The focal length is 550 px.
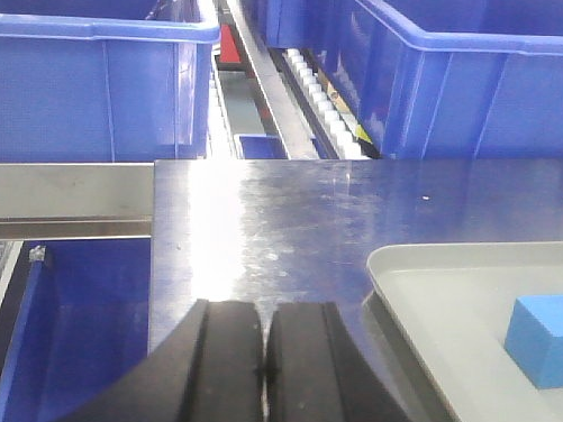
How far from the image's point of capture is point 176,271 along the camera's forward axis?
39.3 cm

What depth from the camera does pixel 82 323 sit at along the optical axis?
1.165 meters

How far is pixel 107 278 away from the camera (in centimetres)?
118.4

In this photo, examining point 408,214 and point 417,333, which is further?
point 408,214

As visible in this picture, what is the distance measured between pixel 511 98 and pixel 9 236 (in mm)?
579

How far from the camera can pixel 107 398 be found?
77 millimetres

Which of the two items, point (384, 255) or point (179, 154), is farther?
point (179, 154)

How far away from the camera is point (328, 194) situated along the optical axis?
0.534 meters

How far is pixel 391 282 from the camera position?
392mm

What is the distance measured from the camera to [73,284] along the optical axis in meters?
1.172

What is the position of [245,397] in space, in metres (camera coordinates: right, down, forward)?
(-0.006, 0.029, 0.087)

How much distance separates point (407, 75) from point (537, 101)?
15.1 centimetres

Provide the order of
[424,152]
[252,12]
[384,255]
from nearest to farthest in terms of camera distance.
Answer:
[384,255] → [424,152] → [252,12]

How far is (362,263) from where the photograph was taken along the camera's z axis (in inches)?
16.68

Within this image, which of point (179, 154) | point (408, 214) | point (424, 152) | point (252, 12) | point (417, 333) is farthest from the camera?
point (252, 12)

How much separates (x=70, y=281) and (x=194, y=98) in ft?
2.463

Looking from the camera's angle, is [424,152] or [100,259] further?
[100,259]

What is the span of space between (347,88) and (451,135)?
22.3 cm

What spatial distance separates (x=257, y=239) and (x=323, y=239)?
5.3cm

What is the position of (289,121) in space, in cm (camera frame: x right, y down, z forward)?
(1.0, -11.3, 70.0)

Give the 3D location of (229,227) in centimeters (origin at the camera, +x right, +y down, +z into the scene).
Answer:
(-4.3, 1.3, 45.8)

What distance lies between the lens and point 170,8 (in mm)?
808

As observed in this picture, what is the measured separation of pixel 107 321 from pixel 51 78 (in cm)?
76.7
